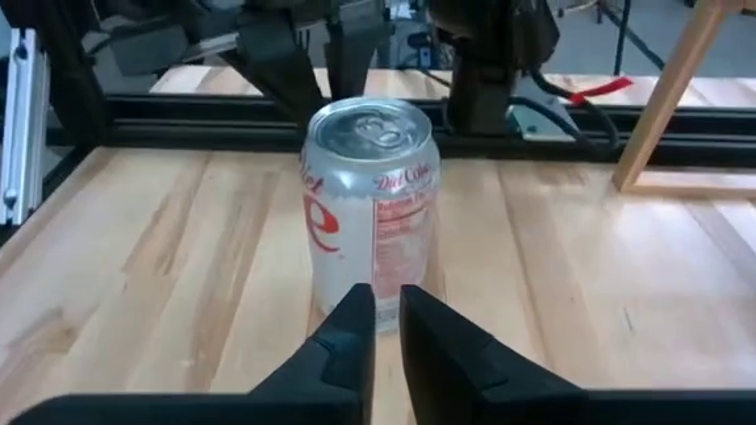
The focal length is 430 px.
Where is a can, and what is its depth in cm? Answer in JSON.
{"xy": [371, 153], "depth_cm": 17.7}
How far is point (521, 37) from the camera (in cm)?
30.7
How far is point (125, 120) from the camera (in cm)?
41.6
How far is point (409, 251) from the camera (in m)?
0.20
